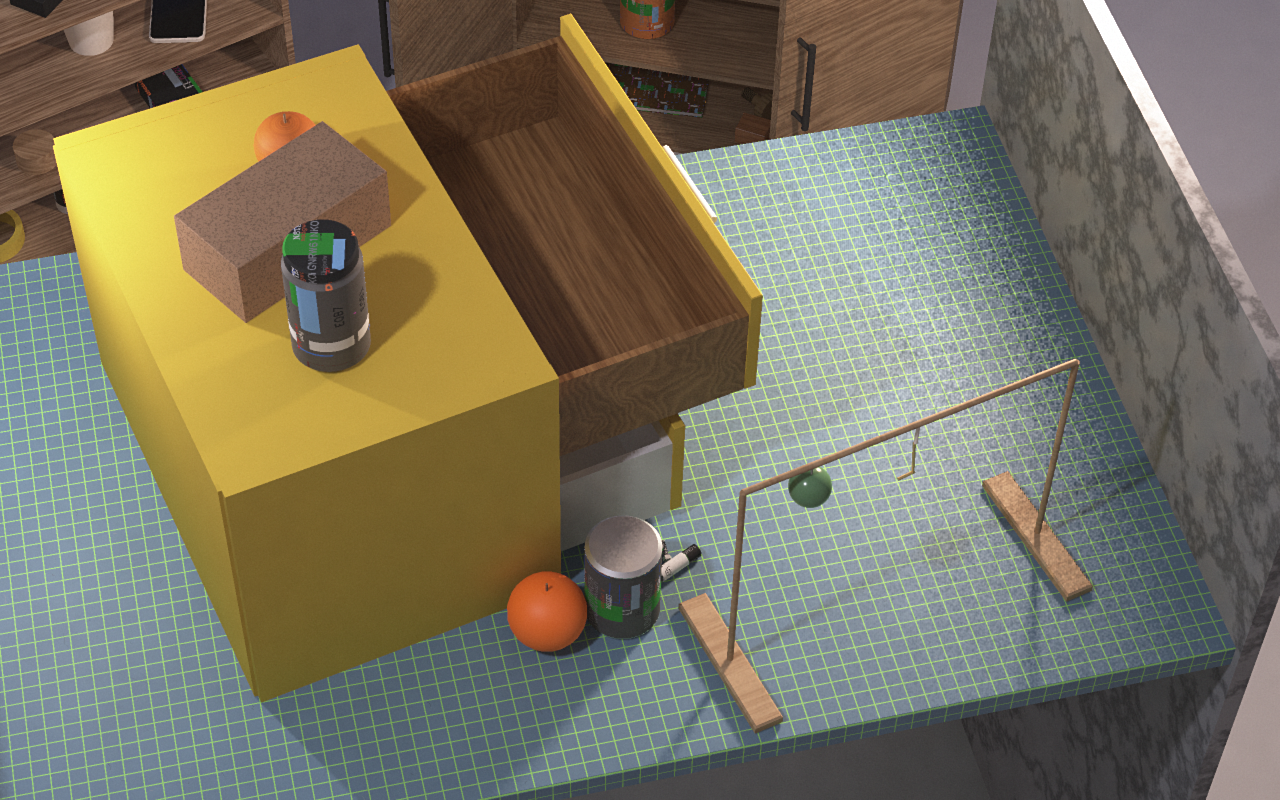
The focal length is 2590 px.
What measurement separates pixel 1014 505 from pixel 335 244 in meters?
0.789

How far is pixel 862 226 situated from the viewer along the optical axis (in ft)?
9.444

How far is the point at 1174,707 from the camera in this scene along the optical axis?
273.0cm

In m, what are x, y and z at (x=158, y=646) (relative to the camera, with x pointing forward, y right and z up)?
(2.510, -0.467, -0.239)

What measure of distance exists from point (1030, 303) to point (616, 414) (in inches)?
23.26

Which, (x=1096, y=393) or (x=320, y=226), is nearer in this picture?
(x=320, y=226)

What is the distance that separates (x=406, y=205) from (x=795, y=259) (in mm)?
562

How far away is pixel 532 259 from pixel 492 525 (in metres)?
0.313

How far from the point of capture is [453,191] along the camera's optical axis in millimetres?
2662

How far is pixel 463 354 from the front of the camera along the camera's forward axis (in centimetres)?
232.7

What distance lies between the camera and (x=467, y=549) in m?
2.441

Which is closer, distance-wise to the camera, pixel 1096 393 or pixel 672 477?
pixel 672 477

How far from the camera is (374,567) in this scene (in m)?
2.394

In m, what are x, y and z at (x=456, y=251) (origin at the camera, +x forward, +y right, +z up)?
(2.406, -0.170, 0.138)

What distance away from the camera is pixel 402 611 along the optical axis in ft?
8.093

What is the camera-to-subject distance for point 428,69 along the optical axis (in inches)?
152.15

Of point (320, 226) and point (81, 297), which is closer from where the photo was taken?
point (320, 226)
